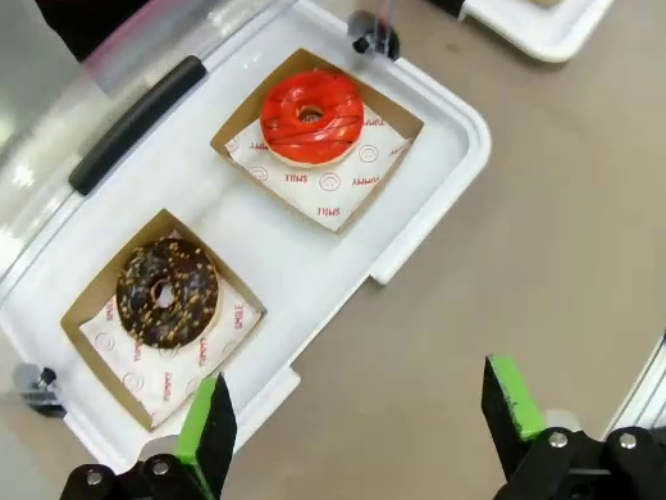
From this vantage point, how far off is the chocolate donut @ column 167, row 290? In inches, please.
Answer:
Somewhere near 14.1 in.
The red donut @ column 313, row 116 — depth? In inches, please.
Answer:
It's about 16.2 in away.
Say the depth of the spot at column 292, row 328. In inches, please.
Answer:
Estimated at 14.9 in.
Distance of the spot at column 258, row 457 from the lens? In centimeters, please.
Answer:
About 36.0 cm.
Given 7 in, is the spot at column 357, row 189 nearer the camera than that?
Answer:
No.
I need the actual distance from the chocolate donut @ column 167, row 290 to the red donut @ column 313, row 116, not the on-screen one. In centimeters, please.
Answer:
They're about 20.1 cm apart.
